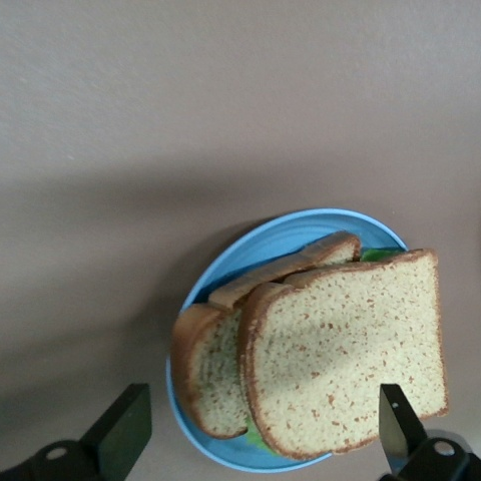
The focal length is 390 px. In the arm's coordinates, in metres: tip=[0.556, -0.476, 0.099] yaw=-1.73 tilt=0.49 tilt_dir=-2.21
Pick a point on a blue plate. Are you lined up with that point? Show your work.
Blue plate: pixel (268, 241)
Where the gripper would land: (223, 323)
Offset right in the picture ≈ 0.040 m
Offset up in the picture ≈ 0.036 m
Picture right, in the arm's axes = (cos(yaw), sin(yaw)) = (cos(-1.73), sin(-1.73)) = (-0.159, -0.987)
Picture up, in the arm's axes = (-sin(yaw), cos(yaw)) = (0.987, -0.159)
Move = offset right × picture right + offset up × picture up = 0.040 × (-0.159, -0.987) + 0.036 × (0.987, -0.159) = (0.029, -0.045) m
Goal = tip + move = (0.556, -0.476) + (0.029, -0.045) = (0.585, -0.521) m
Length of the move = √(0.029² + (-0.045)²) = 0.054 m
Lined up (within 0.02 m)? 0.054 ≥ 0.02, so no
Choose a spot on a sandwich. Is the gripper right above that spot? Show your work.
Sandwich: pixel (343, 351)
Where the gripper would land: (223, 323)
Offset right in the picture ≈ 0.064 m
Offset up in the picture ≈ -0.022 m
Picture right, in the arm's axes = (cos(yaw), sin(yaw)) = (cos(-1.73), sin(-1.73)) = (-0.159, -0.987)
Picture up, in the arm's axes = (-sin(yaw), cos(yaw)) = (0.987, -0.159)
Move = offset right × picture right + offset up × picture up = 0.064 × (-0.159, -0.987) + (-0.022) × (0.987, -0.159) = (-0.032, -0.060) m
Goal = tip + move = (0.556, -0.476) + (-0.032, -0.060) = (0.524, -0.536) m
Length of the move = √((-0.032)² + (-0.060)²) = 0.068 m
Lined up (within 0.02 m)? 0.068 ≥ 0.02, so no
